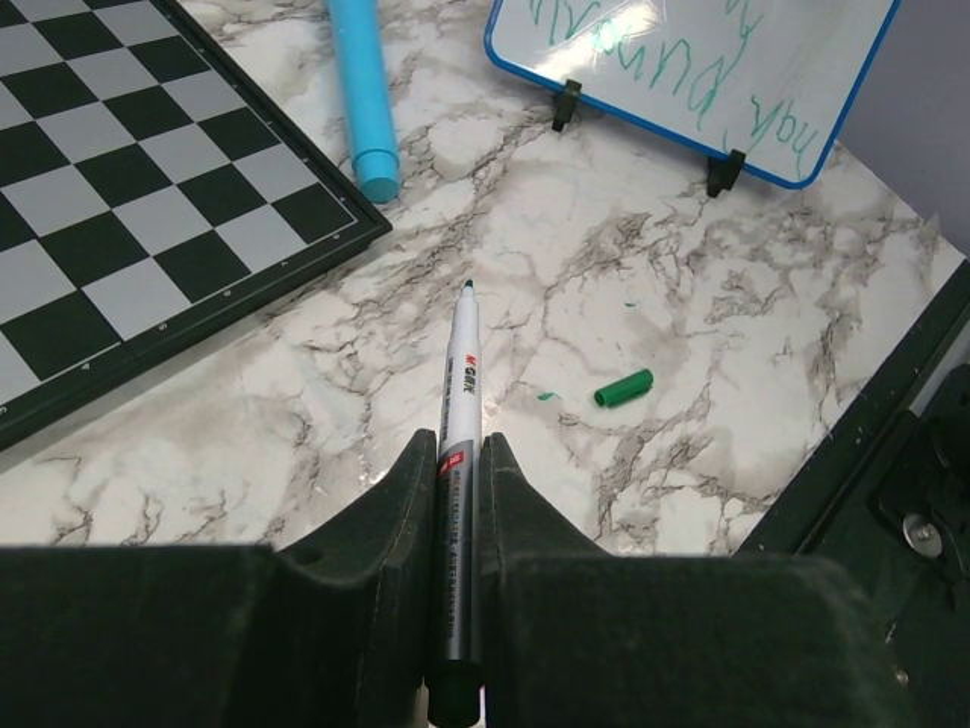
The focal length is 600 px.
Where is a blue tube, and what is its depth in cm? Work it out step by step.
Location: (372, 137)
Edges: (345, 102), (388, 95)
Size in pixels = √((388 - 345)² + (102 - 95)²) = 44 px
Physical size ≈ 2.9 cm
Distance from the camera = focal length · physical size / size in pixels = 600 · 2.9 / 44 = 39.5 cm
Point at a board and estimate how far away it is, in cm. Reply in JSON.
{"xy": [752, 76], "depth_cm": 47.3}
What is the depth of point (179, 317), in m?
0.295
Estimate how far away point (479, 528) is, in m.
0.088
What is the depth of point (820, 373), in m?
0.443
